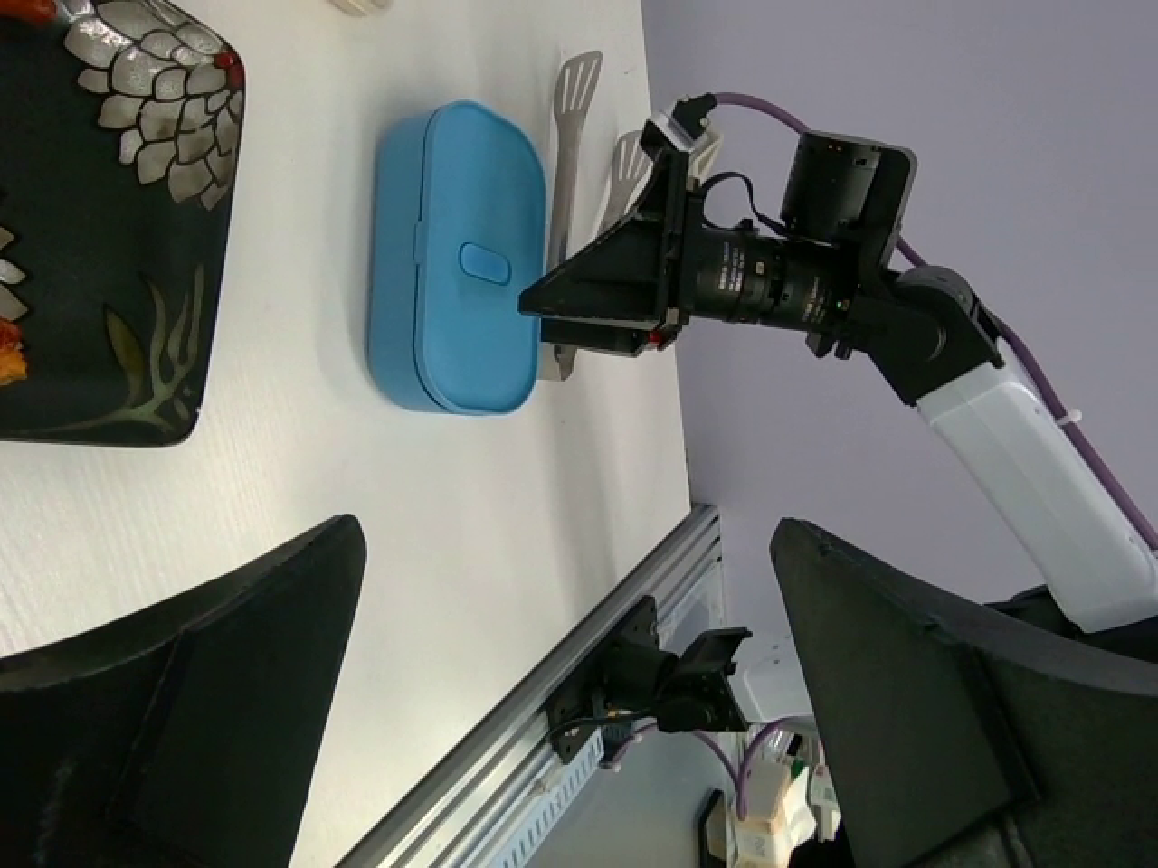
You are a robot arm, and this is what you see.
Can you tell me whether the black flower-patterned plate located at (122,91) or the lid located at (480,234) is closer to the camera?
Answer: the black flower-patterned plate
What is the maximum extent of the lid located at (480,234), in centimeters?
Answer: approx. 19.0 cm
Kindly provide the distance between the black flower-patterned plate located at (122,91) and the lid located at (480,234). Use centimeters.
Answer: approx. 19.7 cm
